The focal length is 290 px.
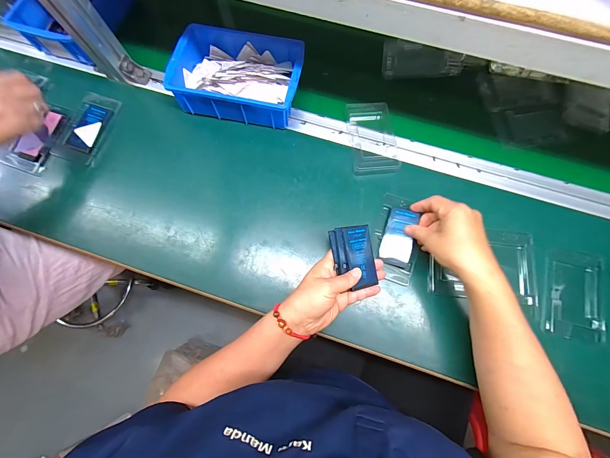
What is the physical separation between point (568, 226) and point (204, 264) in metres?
0.56

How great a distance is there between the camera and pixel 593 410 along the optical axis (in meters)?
0.38

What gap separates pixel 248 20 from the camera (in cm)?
76.3

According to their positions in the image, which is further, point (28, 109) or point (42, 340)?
point (42, 340)

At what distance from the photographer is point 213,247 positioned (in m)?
0.45

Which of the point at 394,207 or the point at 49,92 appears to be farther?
the point at 49,92

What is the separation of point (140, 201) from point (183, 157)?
10.2 centimetres

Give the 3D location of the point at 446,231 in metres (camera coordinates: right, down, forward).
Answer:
(0.177, 0.003, 0.361)

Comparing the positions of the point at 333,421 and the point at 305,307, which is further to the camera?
the point at 305,307

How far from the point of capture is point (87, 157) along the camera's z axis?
488 mm

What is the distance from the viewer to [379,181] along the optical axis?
0.46 metres

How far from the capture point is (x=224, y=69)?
1.489 ft

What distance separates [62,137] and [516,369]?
2.425 feet

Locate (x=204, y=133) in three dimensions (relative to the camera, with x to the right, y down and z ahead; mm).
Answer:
(-172, -164, 493)

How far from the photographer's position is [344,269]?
391 mm

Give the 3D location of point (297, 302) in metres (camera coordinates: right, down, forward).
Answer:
(-0.009, 0.089, 0.354)

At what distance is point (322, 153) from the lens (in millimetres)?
476

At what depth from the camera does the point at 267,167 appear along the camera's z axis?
18.77 inches

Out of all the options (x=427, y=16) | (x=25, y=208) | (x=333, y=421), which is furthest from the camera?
(x=25, y=208)

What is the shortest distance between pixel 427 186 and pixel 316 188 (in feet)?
0.58

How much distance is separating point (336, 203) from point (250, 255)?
0.16 meters

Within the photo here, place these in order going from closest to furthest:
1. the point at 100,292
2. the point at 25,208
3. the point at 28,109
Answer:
the point at 28,109 < the point at 25,208 < the point at 100,292

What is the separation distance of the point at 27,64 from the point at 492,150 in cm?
85.0
